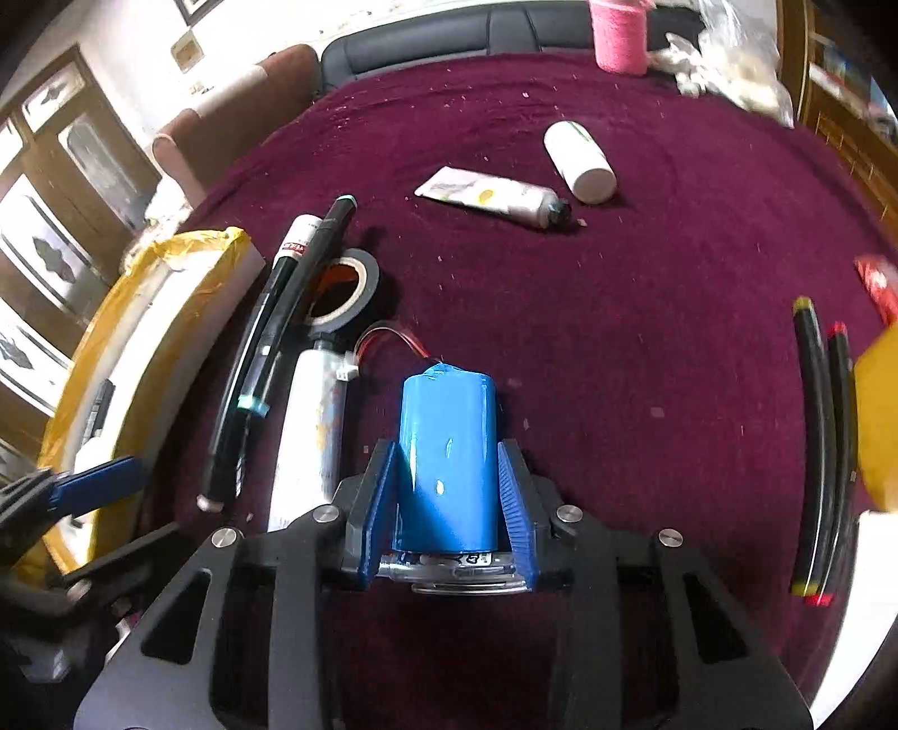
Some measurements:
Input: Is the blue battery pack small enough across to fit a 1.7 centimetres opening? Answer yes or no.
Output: No.
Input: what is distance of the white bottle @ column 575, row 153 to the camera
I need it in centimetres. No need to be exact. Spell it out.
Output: Seventeen centimetres.
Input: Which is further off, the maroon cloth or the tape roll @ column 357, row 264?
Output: The tape roll.
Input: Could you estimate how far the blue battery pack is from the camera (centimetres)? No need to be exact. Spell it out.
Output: Twelve centimetres.
